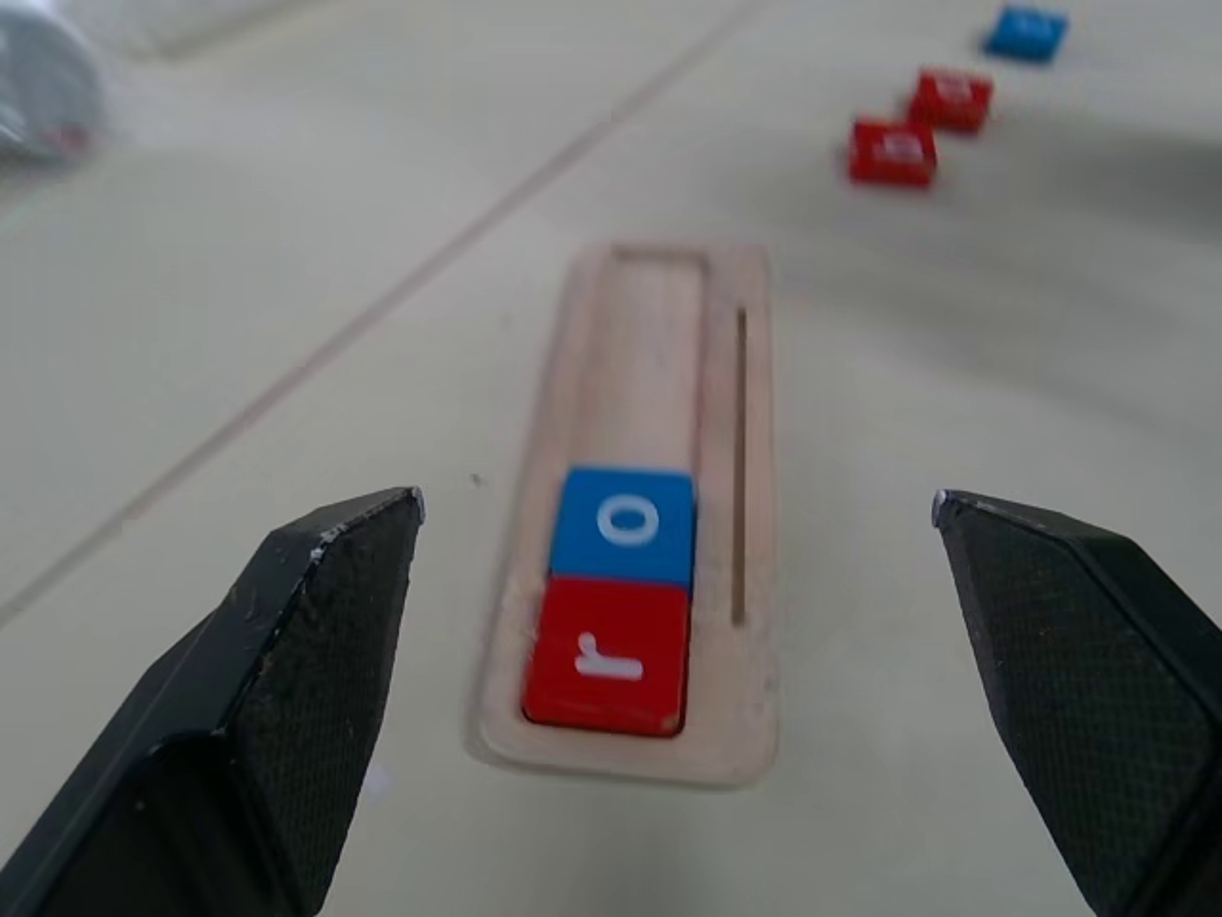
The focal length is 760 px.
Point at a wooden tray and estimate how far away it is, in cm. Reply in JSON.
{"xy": [659, 381], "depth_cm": 20.4}
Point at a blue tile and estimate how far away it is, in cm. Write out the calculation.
Location: (625, 526)
Edge pixels: (559, 517), (693, 532)
Size in pixels = sqrt((693 - 559)^2 + (532 - 517)^2) = 135 px
Physical size ≈ 3.0 cm
Distance = focal length * physical size / size in pixels = 760 * 3.0 / 135 = 16.9 cm
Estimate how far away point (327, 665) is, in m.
0.071
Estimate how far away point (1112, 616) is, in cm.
6.8
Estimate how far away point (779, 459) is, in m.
0.185
